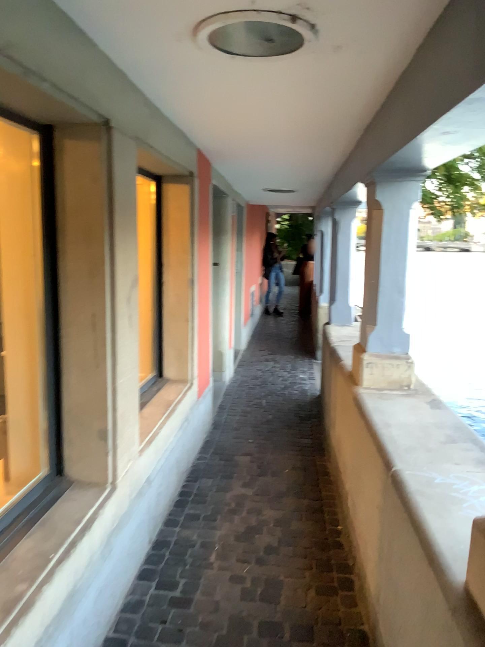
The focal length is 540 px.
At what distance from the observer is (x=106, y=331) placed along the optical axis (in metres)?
2.07

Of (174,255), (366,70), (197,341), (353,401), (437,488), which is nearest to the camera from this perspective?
(437,488)

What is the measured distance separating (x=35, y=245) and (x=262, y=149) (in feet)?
6.63

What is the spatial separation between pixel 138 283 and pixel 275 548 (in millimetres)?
1683

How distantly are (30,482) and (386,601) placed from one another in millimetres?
1351

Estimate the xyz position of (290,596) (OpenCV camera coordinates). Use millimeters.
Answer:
(203, 1159, 2223)

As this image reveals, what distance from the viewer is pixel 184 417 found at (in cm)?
331

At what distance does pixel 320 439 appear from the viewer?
4051mm

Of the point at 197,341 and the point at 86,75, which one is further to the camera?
the point at 197,341

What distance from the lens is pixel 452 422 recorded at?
88.7 inches

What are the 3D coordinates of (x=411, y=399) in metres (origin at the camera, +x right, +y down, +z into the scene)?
(0.83, 0.40, 2.60)

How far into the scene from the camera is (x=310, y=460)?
366 cm

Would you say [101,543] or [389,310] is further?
[389,310]

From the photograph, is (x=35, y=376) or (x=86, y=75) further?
(x=35, y=376)

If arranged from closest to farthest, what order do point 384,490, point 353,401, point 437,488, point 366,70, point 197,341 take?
point 437,488, point 384,490, point 366,70, point 353,401, point 197,341

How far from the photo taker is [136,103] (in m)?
2.20

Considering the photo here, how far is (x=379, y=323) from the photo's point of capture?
290cm

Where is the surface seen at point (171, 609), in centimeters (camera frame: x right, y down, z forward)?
(-27, 115, 211)

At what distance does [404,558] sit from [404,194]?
5.68 feet

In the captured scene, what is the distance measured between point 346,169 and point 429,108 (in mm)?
2530

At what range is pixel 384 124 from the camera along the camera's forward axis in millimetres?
2291

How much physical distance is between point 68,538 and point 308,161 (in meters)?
3.25

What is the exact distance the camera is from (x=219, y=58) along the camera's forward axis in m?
1.92
